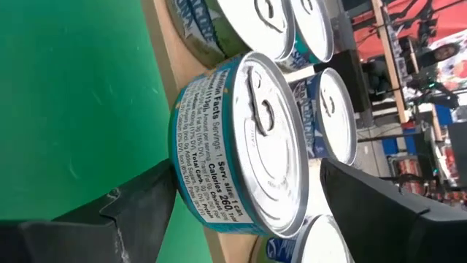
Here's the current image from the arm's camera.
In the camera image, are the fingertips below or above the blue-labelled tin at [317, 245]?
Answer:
above
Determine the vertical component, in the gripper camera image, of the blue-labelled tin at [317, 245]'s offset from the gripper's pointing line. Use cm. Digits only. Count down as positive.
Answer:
+5.5
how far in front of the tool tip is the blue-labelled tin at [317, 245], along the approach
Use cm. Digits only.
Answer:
0.8
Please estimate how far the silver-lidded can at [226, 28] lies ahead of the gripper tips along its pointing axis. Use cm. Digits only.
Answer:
2.8
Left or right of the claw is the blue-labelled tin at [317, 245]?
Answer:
right
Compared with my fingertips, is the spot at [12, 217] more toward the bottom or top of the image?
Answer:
bottom
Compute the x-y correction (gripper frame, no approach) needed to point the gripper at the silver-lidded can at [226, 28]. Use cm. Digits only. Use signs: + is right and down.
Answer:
[-1.3, -6.1]
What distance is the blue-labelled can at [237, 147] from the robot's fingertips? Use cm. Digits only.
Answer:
2.9
